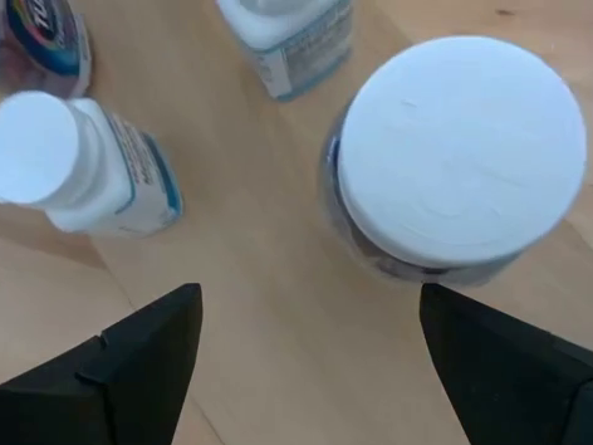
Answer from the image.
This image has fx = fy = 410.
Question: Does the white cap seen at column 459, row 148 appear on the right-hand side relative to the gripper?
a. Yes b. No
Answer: a.

